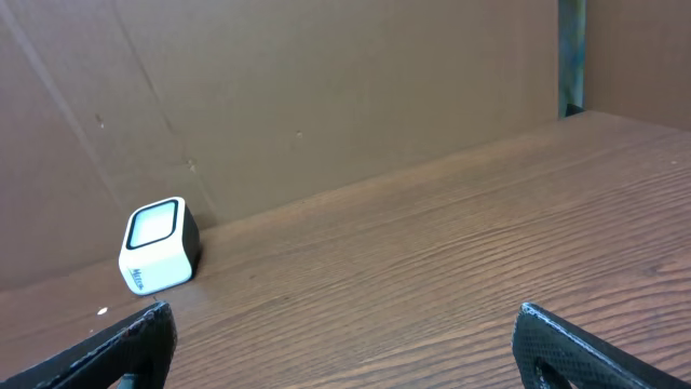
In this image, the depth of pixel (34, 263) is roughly 63.4 cm.
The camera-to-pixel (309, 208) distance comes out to 60.9 cm.
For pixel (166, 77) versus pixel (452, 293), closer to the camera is pixel (452, 293).
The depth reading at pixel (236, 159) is 60.9 cm.
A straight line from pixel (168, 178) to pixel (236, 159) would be 12.3 cm long.
